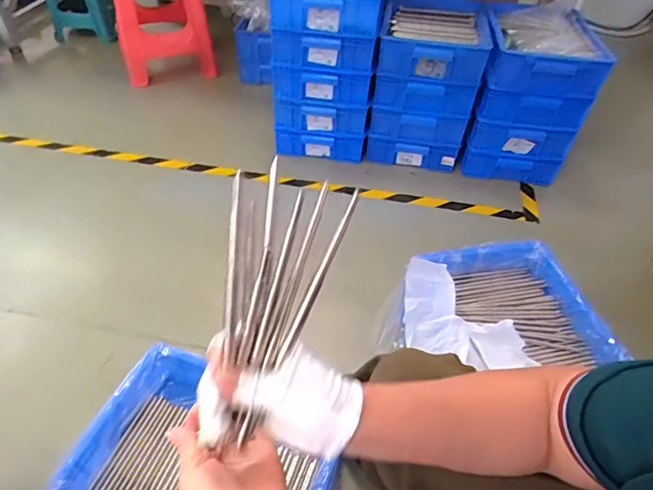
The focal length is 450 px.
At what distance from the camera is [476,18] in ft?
4.392

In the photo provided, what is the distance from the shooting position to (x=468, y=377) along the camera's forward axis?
403 millimetres

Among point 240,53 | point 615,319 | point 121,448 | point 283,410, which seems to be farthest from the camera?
point 240,53

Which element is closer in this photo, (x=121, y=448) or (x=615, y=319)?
(x=121, y=448)

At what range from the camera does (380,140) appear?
1403 mm

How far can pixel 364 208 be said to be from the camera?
1437 millimetres

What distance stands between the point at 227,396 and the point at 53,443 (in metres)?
0.797

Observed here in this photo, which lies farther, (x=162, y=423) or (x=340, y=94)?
(x=340, y=94)

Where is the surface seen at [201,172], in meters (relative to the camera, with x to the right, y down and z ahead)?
(-0.389, -0.225, 1.406)

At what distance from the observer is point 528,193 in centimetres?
147.5

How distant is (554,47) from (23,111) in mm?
2036

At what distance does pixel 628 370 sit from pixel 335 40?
1059mm

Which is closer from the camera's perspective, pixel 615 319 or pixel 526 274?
pixel 526 274

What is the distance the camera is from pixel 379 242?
158.5 cm

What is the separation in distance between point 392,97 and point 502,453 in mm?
1064

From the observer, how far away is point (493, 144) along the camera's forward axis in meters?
1.383

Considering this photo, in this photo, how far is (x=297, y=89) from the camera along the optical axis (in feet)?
4.254

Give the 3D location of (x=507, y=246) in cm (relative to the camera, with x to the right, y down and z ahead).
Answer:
(39.1, 0.3, 97.6)

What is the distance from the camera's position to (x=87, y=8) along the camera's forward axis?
6.053 ft

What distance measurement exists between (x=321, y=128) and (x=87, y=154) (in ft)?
2.414

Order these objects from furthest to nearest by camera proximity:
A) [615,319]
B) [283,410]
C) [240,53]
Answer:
[240,53]
[615,319]
[283,410]

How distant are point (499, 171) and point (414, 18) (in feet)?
1.791

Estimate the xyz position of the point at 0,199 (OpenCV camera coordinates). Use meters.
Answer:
(-1.029, -0.144, 1.426)
